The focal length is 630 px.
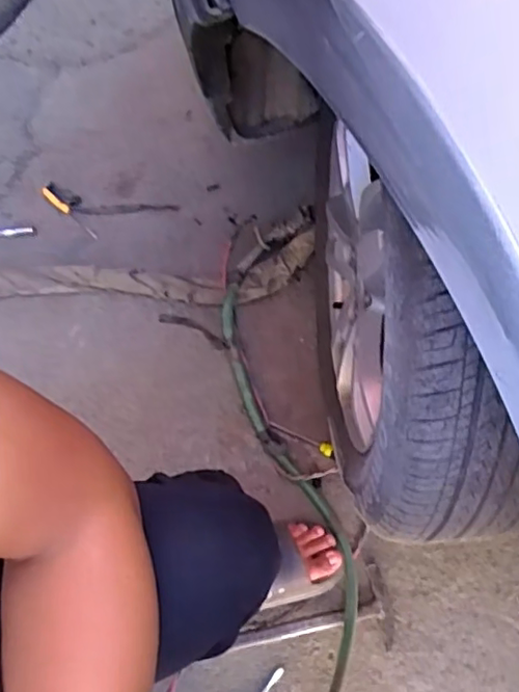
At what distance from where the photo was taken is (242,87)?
2.813 ft

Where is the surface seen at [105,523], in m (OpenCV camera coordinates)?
(-0.085, 0.100, 0.350)

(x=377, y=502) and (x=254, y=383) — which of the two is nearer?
(x=377, y=502)

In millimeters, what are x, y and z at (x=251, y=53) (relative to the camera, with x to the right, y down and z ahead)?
(-5, -335, 804)

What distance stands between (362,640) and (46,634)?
617mm

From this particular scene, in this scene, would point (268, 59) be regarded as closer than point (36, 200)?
Yes

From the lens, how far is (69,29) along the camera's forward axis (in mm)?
1355

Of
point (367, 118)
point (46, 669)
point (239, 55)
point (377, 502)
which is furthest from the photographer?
point (239, 55)

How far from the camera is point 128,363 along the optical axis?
103.9cm

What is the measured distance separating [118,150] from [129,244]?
0.184 m

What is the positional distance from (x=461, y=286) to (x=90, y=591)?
27.2cm

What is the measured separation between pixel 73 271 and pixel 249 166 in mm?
356

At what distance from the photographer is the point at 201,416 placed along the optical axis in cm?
99.1

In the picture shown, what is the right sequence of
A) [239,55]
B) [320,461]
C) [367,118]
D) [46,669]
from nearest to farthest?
[46,669] < [367,118] < [239,55] < [320,461]

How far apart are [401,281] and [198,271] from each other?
618mm

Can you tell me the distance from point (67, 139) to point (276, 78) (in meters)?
0.523

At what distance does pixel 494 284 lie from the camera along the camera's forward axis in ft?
1.130

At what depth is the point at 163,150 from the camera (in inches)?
47.83

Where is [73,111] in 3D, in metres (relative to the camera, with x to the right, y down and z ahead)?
(-0.335, -0.417, 1.267)

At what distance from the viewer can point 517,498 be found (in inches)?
20.82

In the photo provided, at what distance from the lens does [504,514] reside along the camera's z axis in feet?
1.799

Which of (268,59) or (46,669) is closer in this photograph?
(46,669)

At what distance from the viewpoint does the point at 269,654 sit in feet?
2.776
